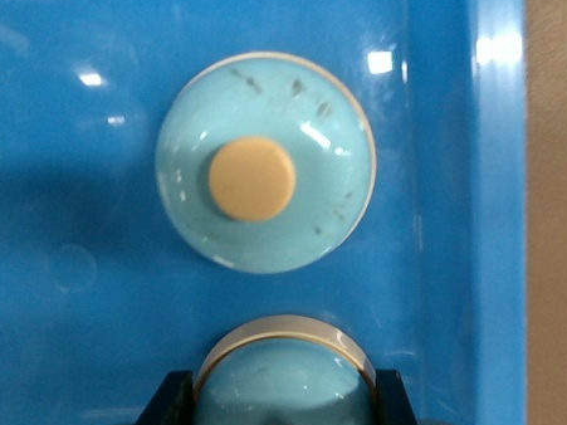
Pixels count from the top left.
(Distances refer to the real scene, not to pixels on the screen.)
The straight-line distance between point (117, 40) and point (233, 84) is 5 cm.
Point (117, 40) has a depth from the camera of 15 cm.
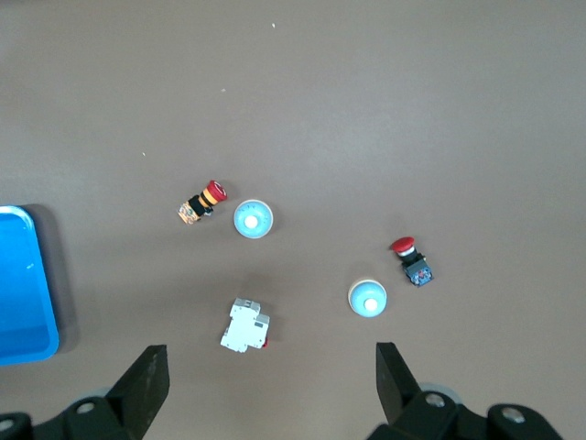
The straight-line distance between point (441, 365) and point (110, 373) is 59 cm.
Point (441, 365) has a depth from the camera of 62 cm.
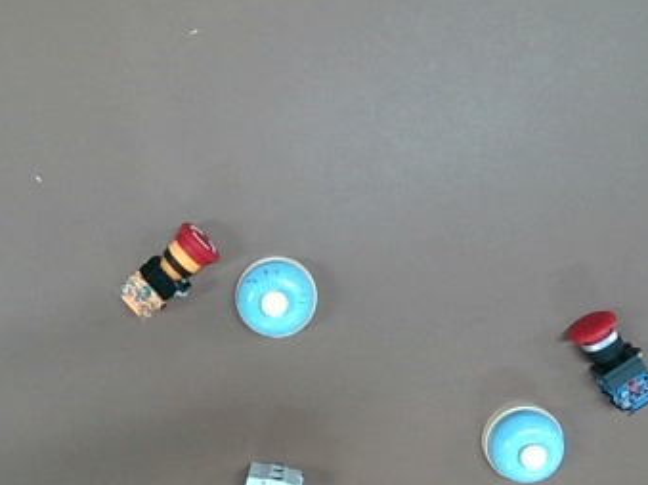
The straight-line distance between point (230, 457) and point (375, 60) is 34 cm.
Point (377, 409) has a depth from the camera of 60 cm.
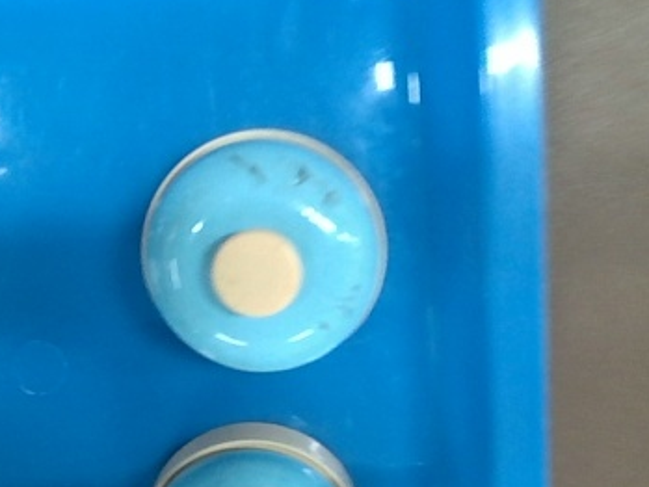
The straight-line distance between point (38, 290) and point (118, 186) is 4 cm.
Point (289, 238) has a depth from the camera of 16 cm.
